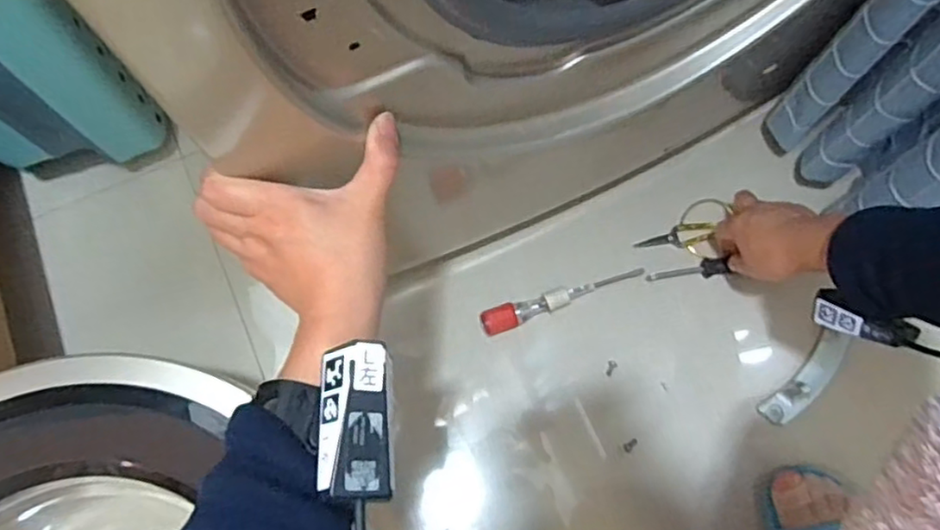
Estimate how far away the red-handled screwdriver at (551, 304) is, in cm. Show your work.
Edge pixels: (481, 326), (642, 267)
Real size across the line of sight ≈ 17.5 cm
Size in pixels = √((642 - 481)² + (326 - 267)²) = 171 px
Focal length ≈ 660 px
Depth = focal length · real size / size in pixels = 660 · 17.5 / 171 = 67.5 cm
